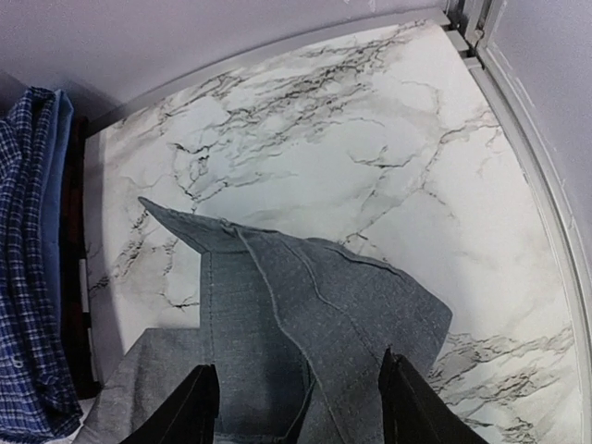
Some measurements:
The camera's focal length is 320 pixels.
The z-distance from the camera to the spot at pixel (67, 354) is 15 centimeters.
The depth at the spot at pixel (473, 226) is 14 centimeters.
Out of the spot at pixel (191, 402) and the spot at pixel (517, 365), closest to the camera is the spot at pixel (191, 402).
Depth comparison of the spot at pixel (125, 55) and the spot at pixel (57, 25): the farther is the spot at pixel (125, 55).
Relative to the camera, the spot at pixel (42, 382) sits at a depth of 10 centimeters.
The Euclidean distance from the spot at pixel (473, 226) to the spot at pixel (125, 55) measures 24 centimeters.
As the crow flies, the spot at pixel (517, 365) to the spot at pixel (57, 25) is 33 centimeters.
